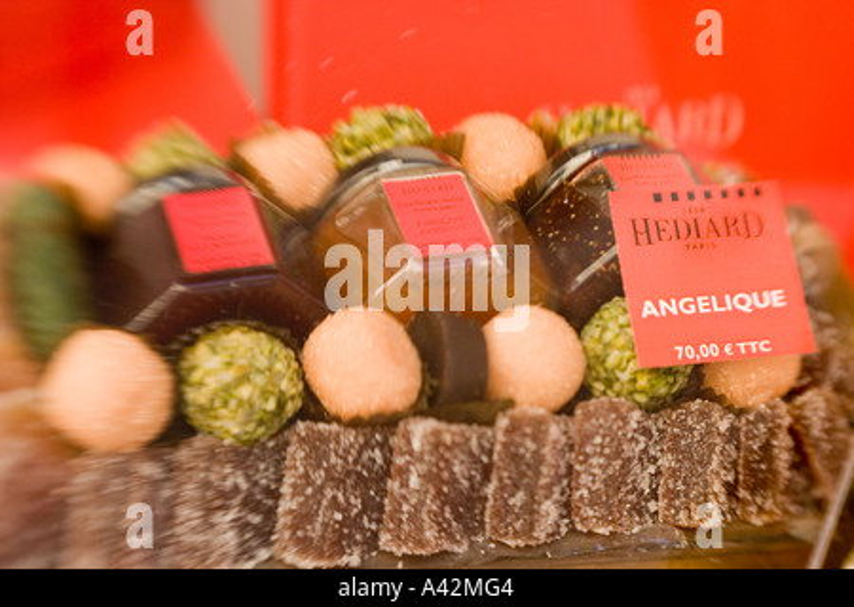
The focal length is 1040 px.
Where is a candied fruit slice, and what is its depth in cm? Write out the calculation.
Location: (333, 494)
Endpoints: (314, 566), (350, 427)
Size in pixels = sqrt((350 - 314)^2 + (566 - 427)^2) = 144 px
Real size: about 3.5 cm
Distance from the camera = focal length * real size / size in pixels = 1040 * 3.5 / 144 = 25.3 cm
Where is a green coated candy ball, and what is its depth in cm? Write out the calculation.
Location: (240, 384)
Endpoints: (181, 376), (302, 393)
Size in pixels = sqrt((302 - 181)^2 + (393 - 376)^2) = 122 px
Real size: about 3.0 cm
Distance from the camera = focal length * real size / size in pixels = 1040 * 3.0 / 122 = 25.6 cm
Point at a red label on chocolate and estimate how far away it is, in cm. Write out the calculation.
Location: (710, 274)
Endpoints: (613, 192), (801, 353)
Size in pixels = sqrt((801 - 613)^2 + (353 - 192)^2) = 248 px
Real size: about 6.6 cm
Distance from the camera = focal length * real size / size in pixels = 1040 * 6.6 / 248 = 27.7 cm
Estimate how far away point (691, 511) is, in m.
0.275
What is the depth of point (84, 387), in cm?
23.7
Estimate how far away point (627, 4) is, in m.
0.356
